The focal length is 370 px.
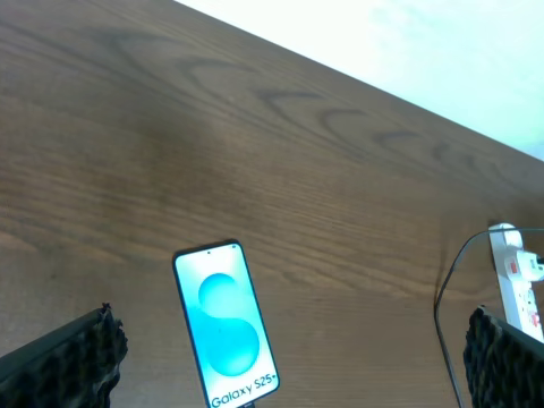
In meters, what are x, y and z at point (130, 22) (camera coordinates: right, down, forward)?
(-0.171, -0.221, 0.457)

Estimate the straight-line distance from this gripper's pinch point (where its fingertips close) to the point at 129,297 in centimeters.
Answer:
29.8

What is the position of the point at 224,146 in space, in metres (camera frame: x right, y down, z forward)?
(-0.056, -0.070, 0.454)

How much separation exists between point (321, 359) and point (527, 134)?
2.147ft

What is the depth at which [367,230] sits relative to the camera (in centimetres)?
50.7

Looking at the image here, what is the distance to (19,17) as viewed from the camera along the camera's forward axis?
401mm

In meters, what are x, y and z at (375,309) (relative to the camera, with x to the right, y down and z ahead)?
(0.134, 0.137, 0.467)

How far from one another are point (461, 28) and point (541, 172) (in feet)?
1.572

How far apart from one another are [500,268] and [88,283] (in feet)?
1.980

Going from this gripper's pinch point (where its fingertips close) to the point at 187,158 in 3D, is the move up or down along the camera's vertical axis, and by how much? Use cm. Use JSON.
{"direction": "up", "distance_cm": 8.6}

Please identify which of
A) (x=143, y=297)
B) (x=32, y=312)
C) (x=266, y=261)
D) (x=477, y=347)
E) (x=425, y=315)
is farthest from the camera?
(x=425, y=315)

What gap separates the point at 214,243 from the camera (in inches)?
15.99

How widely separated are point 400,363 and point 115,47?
51.6 centimetres

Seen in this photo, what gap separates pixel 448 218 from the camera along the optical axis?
592mm

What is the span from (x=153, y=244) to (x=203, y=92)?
203 millimetres

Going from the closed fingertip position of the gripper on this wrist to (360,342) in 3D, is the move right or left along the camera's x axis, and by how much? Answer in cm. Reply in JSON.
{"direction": "right", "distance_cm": 10.3}

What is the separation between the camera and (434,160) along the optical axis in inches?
24.70

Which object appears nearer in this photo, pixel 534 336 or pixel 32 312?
pixel 32 312

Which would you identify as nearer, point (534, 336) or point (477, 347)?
point (477, 347)

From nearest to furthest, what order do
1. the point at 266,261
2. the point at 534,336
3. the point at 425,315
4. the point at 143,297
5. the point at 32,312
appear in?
the point at 32,312 < the point at 143,297 < the point at 266,261 < the point at 425,315 < the point at 534,336

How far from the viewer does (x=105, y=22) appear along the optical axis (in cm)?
44.2

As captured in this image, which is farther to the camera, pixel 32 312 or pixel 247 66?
pixel 247 66

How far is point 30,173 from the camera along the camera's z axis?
0.355 m

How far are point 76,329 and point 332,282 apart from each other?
15.56 inches

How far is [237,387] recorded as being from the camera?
0.358 m

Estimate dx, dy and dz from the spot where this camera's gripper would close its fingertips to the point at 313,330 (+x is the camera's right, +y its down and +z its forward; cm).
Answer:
(4.2, 11.2, 32.7)

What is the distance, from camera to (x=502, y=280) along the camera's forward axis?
1.922 feet
